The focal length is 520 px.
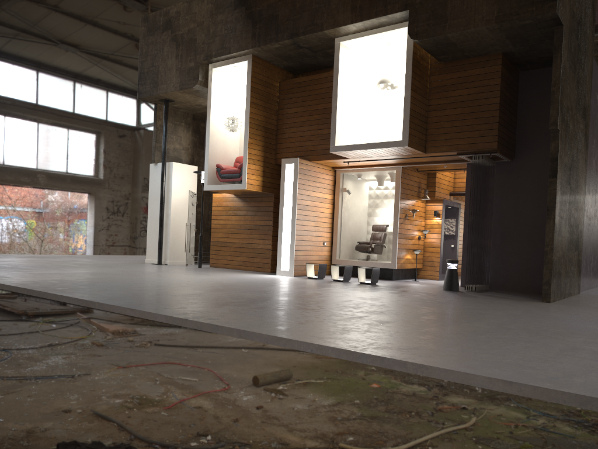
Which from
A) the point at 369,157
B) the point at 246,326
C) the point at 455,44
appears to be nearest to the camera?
the point at 246,326

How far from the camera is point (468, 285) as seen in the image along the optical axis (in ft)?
37.5

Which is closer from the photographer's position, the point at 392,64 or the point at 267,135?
the point at 392,64

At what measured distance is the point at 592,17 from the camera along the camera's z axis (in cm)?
1185

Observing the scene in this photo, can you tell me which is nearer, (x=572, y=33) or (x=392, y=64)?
(x=572, y=33)

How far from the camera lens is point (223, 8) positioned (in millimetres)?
13774

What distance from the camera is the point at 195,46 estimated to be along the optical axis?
1440 cm

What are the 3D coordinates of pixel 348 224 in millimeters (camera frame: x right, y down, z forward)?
(1464, -749, 15161)

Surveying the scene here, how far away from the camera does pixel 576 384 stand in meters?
3.72

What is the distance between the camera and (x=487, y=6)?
9605mm

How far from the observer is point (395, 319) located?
6.56 meters

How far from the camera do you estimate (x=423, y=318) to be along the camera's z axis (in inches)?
267

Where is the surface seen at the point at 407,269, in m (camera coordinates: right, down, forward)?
(3.05, 0.53, 14.55)

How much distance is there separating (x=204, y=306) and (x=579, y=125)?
9.16 metres

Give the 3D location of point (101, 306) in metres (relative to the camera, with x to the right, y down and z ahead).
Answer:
(-2.61, 0.73, 6.82)

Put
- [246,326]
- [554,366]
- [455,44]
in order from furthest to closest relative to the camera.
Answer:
1. [455,44]
2. [246,326]
3. [554,366]

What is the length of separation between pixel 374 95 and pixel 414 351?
10233 mm

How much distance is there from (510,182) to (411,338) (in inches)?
321

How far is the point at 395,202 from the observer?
13621mm

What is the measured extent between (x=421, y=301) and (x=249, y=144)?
272 inches

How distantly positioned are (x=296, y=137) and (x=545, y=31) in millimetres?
6493

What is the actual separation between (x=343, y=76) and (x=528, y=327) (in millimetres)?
8014
